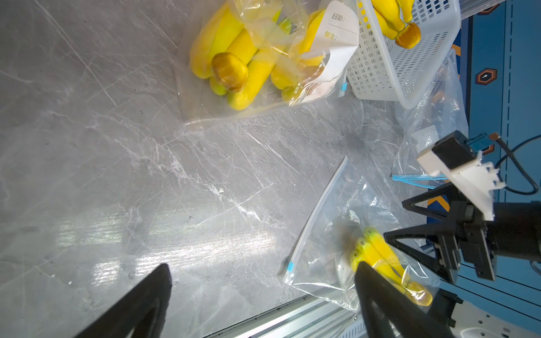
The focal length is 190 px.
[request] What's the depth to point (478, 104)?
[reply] around 583 mm
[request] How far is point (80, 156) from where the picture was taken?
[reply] around 201 mm
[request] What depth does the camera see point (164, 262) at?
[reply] around 243 mm
